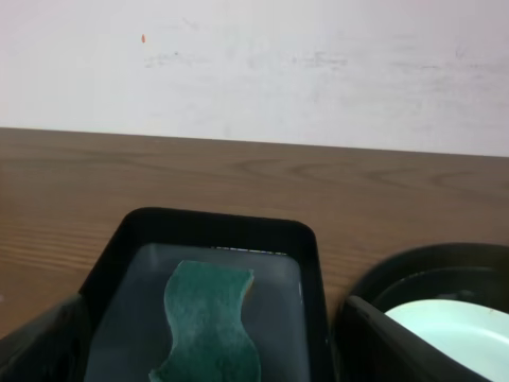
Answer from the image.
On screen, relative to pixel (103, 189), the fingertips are lower.
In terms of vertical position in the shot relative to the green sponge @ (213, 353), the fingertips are further up.
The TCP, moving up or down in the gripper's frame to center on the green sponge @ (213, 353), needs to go 12.5 centimetres down.
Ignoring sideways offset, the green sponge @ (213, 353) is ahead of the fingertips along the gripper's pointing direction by 8.7 centimetres.
